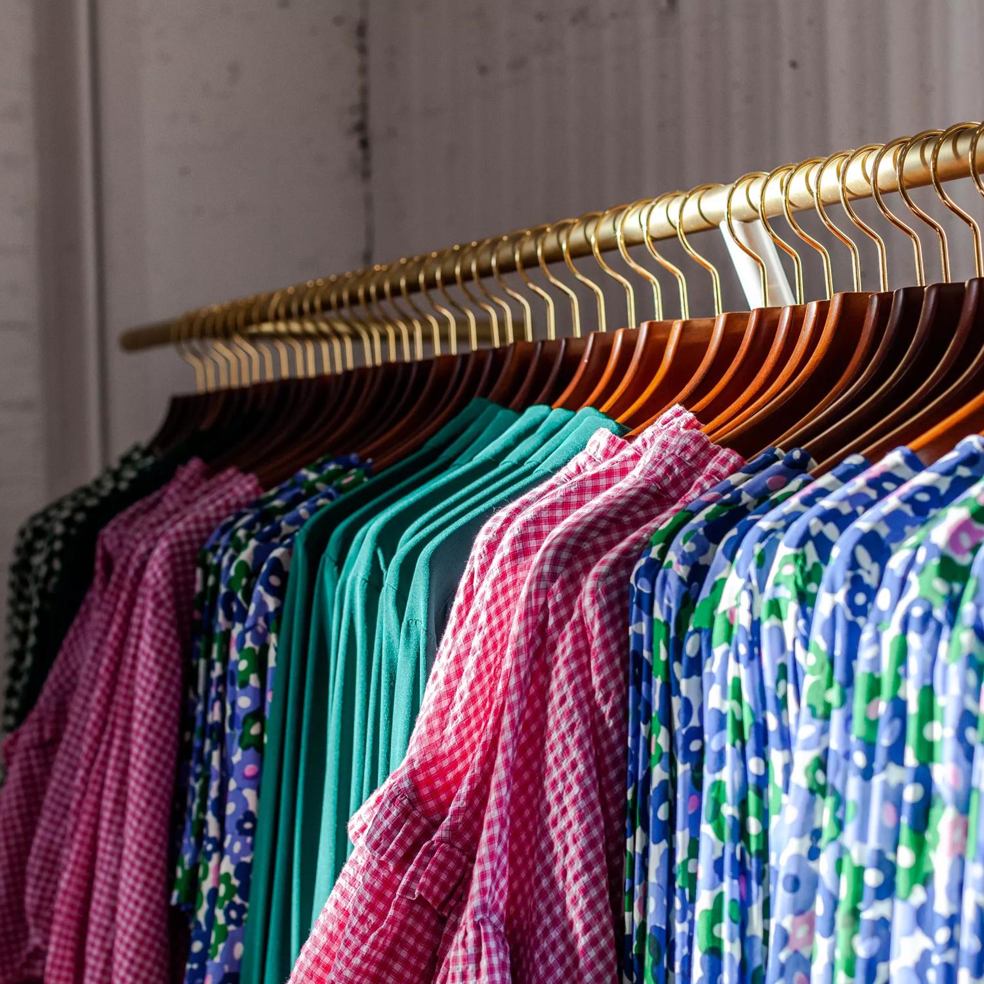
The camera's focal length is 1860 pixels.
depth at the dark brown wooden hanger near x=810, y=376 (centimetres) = 111
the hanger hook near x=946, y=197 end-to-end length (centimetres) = 8
